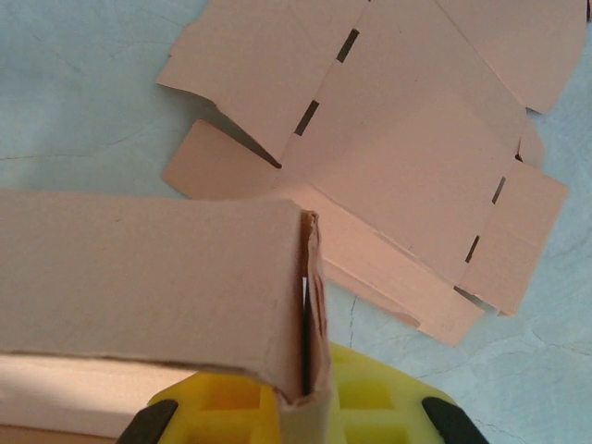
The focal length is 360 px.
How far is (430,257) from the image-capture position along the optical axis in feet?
0.738

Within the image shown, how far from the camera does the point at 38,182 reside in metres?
0.153

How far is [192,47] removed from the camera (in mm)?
164

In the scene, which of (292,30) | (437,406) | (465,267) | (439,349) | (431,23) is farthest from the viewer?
(439,349)

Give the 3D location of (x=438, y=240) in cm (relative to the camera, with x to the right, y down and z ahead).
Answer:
(9.2, 1.0, 22.6)

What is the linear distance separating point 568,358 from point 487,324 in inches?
4.76

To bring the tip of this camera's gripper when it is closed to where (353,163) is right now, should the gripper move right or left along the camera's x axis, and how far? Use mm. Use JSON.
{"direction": "right", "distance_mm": 32}

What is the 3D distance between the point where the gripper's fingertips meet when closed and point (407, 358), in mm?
181

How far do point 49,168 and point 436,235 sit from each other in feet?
0.683

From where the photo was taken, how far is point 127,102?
0.538 ft

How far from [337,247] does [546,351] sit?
0.804 ft

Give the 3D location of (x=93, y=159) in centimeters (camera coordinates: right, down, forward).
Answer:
(-8.8, -2.8, 16.1)

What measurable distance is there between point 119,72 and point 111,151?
0.116 ft

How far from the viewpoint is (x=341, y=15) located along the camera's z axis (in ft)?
0.591

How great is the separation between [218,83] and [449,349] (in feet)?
0.776

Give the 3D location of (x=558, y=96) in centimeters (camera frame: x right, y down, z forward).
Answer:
(20.8, -9.9, 28.1)

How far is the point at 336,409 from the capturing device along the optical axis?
0.061 m

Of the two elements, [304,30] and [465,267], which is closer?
[304,30]

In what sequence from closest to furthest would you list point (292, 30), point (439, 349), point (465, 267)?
point (292, 30) < point (465, 267) < point (439, 349)

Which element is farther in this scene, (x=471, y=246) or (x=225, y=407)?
(x=471, y=246)

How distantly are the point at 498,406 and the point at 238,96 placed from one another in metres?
0.310

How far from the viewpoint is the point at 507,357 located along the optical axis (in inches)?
11.44

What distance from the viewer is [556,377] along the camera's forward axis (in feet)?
1.054

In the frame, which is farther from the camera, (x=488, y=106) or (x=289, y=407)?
(x=488, y=106)

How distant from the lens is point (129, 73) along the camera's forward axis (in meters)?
0.163

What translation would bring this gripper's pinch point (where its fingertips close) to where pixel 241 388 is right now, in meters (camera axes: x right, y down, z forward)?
(-0.011, -0.003, -0.022)

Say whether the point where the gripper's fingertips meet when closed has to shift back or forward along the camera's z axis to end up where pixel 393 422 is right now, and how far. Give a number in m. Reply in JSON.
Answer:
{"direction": "back", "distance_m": 0.036}
